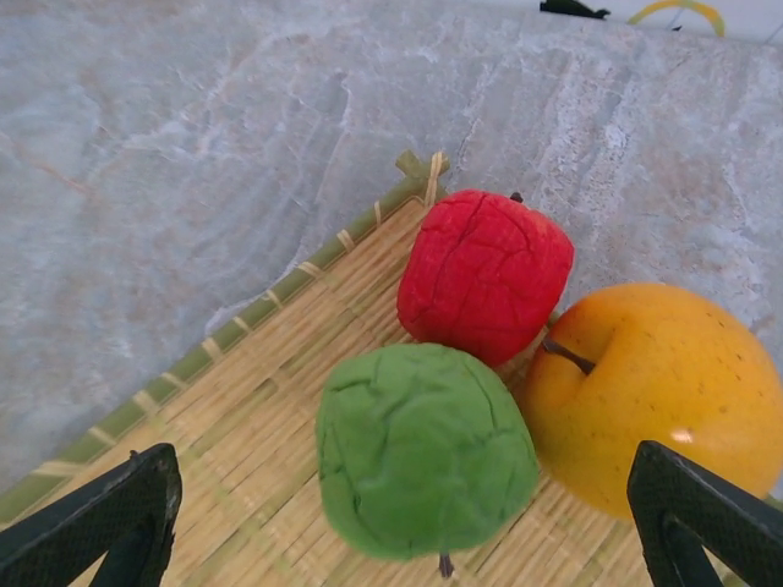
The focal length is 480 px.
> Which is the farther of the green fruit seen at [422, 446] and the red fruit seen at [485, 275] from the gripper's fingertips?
the red fruit
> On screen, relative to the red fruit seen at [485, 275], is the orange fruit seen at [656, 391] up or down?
down
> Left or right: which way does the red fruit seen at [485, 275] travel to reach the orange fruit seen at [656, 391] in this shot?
right
